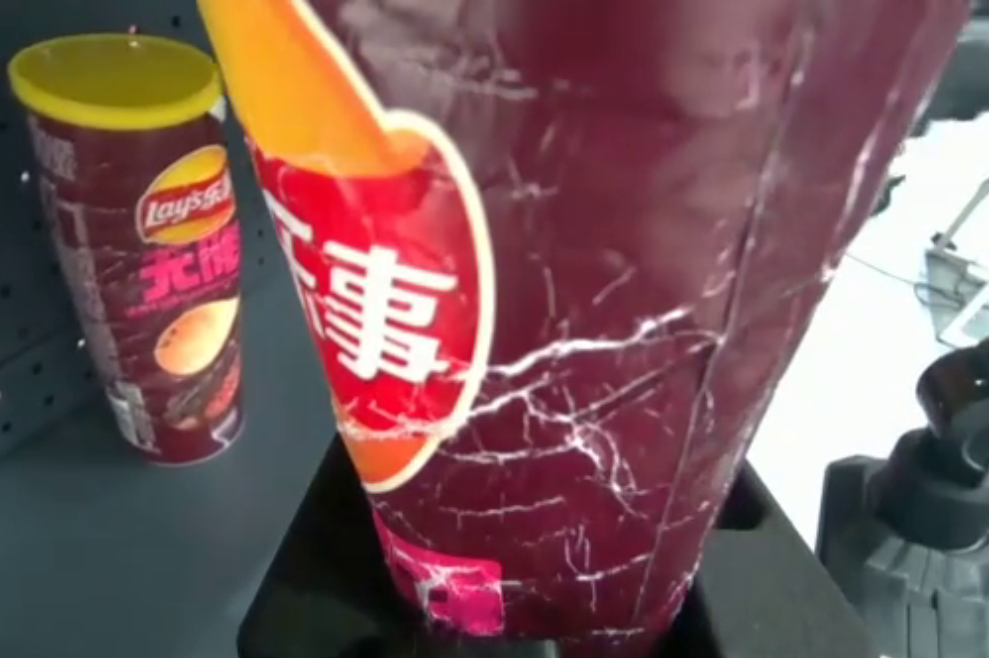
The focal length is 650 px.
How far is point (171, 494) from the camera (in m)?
0.35
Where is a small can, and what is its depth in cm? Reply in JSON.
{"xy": [119, 92], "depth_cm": 23.5}
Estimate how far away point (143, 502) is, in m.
0.34
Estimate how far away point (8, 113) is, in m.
0.28
